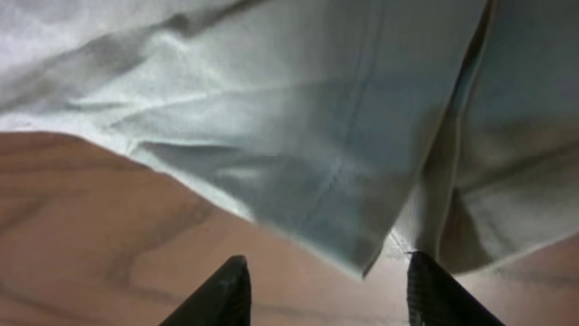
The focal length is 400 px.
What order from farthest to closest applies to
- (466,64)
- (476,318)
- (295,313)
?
(295,313) > (466,64) > (476,318)

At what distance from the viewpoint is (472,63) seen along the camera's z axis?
0.291ft

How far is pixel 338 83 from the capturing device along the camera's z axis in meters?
0.102

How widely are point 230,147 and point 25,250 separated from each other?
14.0 cm

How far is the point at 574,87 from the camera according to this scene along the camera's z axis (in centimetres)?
8.3

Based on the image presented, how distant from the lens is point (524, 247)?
106mm

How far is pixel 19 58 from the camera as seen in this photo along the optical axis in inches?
5.40

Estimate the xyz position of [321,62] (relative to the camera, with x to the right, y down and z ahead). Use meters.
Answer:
(0.008, -0.026, 0.101)

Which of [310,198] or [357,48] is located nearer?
[357,48]

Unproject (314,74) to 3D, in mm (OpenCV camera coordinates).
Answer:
(7, -23, 103)

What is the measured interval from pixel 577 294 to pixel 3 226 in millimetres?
233

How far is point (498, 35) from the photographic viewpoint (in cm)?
8.4

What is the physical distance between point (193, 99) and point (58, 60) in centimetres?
4.9

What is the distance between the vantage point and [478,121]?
0.095 meters

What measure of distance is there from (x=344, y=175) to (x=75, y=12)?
0.093 m

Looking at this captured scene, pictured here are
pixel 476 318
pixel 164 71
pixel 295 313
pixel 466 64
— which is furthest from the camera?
pixel 295 313

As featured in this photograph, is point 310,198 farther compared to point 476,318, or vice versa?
point 310,198

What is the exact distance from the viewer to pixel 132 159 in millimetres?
146

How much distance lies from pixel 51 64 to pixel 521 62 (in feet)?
0.455

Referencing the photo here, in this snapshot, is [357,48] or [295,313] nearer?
[357,48]

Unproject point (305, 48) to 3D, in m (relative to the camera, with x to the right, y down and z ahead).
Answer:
(0.004, -0.029, 0.101)

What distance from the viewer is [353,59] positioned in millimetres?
97

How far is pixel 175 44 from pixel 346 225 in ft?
0.234
